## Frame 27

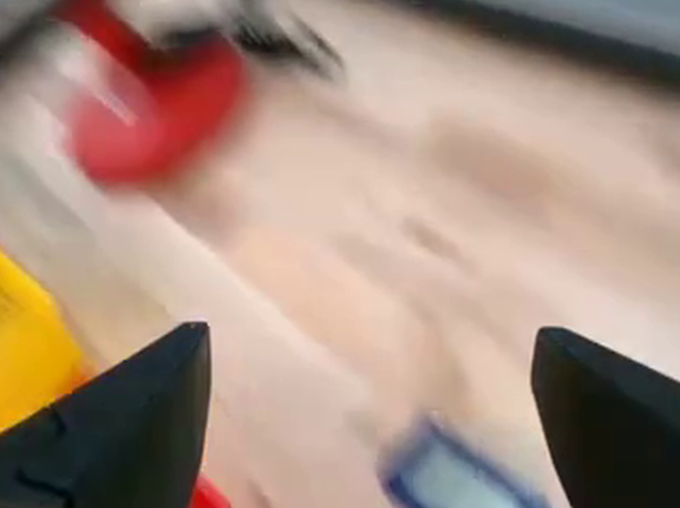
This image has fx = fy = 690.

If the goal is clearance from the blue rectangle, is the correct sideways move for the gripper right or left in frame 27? left
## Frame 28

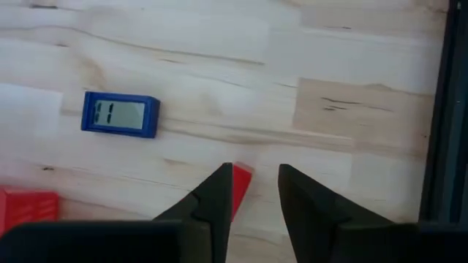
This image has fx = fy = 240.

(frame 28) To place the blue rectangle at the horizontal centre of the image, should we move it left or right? right
